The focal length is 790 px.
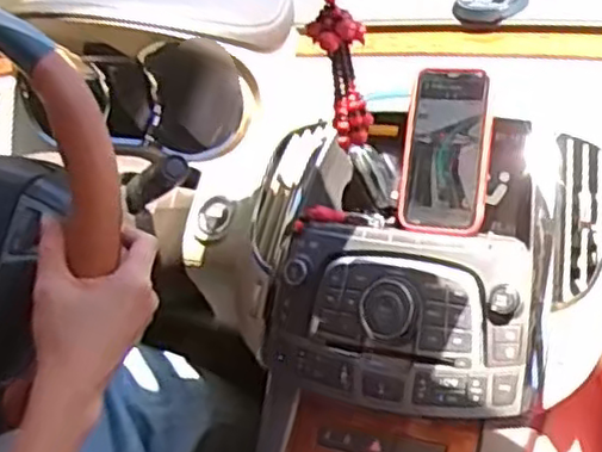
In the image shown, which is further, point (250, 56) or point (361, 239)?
point (250, 56)

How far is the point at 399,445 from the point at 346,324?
0.11 m

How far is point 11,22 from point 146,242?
0.23 meters

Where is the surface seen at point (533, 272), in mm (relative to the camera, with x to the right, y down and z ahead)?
(200, 41, 658)

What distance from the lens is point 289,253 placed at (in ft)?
2.53

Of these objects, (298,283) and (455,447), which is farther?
(298,283)

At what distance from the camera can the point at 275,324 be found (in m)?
0.78

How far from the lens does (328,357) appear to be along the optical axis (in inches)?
28.70

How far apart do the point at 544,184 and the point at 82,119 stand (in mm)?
384

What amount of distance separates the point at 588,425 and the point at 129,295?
439 millimetres

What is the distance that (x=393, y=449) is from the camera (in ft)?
2.26

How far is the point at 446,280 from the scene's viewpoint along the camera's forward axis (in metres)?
0.67

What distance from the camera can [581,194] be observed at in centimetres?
65.7

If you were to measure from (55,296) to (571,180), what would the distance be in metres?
0.43

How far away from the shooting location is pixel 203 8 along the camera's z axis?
90.3cm

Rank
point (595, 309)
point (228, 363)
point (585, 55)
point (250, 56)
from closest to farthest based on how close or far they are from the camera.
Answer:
1. point (595, 309)
2. point (585, 55)
3. point (250, 56)
4. point (228, 363)

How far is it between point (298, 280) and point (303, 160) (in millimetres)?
139

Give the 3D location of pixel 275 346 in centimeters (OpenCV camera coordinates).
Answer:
(-1.9, 11.3, 78.3)

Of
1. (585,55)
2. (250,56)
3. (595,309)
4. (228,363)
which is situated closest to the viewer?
(595,309)

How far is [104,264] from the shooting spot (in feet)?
2.22

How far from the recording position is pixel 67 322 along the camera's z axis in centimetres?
65.3

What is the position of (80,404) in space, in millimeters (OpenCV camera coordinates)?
(-157, 130, 643)

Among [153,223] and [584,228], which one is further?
[153,223]
